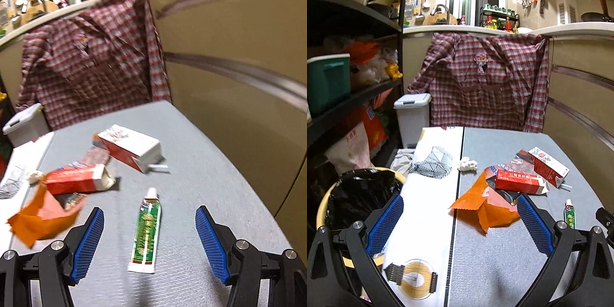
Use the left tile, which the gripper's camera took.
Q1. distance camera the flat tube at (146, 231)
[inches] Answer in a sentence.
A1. Relative to the camera, the flat tube at (146, 231) sits at a depth of 8.2 inches.

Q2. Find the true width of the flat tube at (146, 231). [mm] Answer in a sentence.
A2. Side to side, the width of the flat tube at (146, 231) is about 29 millimetres.

